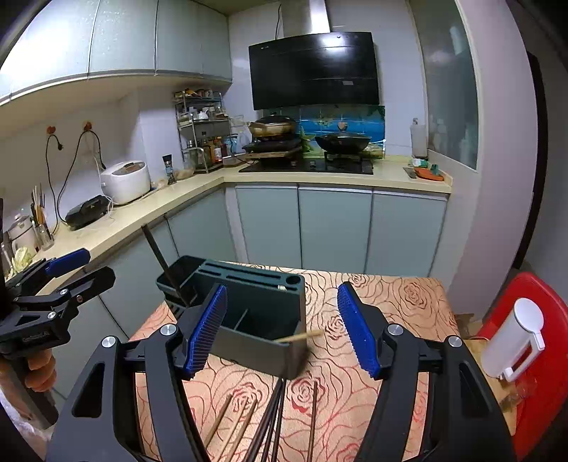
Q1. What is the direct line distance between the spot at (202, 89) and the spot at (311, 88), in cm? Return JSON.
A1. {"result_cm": 76.4}

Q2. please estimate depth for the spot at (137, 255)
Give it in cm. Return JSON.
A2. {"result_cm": 71.9}

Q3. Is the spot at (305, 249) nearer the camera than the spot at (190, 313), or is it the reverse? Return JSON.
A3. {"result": "spot at (190, 313)"}

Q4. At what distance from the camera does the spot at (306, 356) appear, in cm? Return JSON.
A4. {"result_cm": 32.9}

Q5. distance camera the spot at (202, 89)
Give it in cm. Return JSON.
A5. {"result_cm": 124.0}

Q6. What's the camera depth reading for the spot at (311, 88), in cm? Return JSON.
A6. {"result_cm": 117.3}

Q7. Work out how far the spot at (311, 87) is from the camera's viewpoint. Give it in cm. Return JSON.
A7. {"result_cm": 117.1}

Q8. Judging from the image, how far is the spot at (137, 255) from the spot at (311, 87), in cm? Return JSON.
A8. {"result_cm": 134.5}

